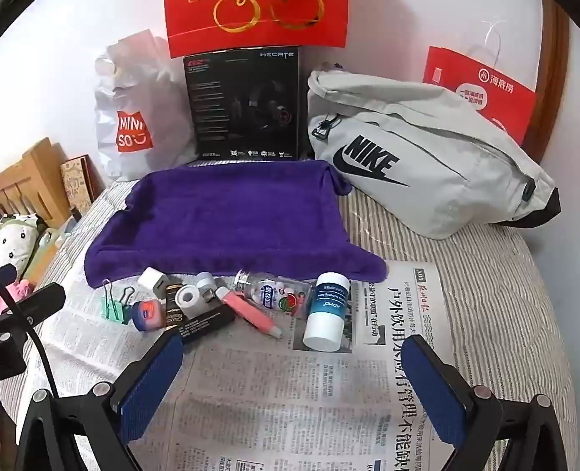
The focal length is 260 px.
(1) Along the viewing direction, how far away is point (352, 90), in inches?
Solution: 13.4 in
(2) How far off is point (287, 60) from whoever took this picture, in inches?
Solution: 13.9 in
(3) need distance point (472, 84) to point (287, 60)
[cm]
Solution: 32.3 cm
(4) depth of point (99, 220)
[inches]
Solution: 15.5 in
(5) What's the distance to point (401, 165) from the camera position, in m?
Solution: 0.319 m
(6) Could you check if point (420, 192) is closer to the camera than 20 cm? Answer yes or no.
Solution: no
